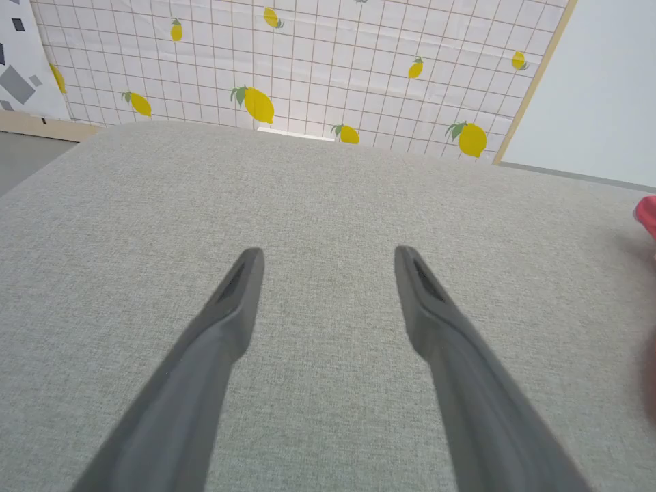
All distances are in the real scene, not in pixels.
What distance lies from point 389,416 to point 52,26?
3.667 ft

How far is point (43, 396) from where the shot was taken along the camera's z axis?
0.161m

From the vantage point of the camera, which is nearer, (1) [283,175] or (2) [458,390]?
(2) [458,390]

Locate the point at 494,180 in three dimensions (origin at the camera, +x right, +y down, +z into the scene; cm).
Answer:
(19.4, -7.7, 39.0)

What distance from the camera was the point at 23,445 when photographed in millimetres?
146

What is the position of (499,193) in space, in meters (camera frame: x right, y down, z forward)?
(0.185, -0.057, 0.362)

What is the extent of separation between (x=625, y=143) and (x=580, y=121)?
0.188m

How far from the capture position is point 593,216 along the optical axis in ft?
1.154

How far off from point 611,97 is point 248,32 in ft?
3.441

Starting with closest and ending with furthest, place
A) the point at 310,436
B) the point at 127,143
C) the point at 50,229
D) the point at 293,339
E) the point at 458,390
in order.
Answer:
the point at 458,390 → the point at 310,436 → the point at 293,339 → the point at 50,229 → the point at 127,143

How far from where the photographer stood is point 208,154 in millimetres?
351

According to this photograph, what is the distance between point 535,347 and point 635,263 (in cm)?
16.9

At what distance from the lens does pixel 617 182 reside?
1.138 meters

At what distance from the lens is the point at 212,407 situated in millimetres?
69

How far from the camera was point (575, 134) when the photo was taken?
1043mm

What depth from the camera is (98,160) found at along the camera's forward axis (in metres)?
0.328

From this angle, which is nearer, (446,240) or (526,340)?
(526,340)

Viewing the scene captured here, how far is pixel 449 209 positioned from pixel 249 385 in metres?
0.238

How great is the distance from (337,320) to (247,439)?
0.083 meters

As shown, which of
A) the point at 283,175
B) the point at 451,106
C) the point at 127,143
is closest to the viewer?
the point at 283,175

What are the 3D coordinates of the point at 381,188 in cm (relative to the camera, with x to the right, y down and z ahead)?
(5.4, -5.8, 33.2)

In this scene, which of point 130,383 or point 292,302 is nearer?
point 130,383

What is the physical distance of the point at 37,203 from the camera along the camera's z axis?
0.270 meters
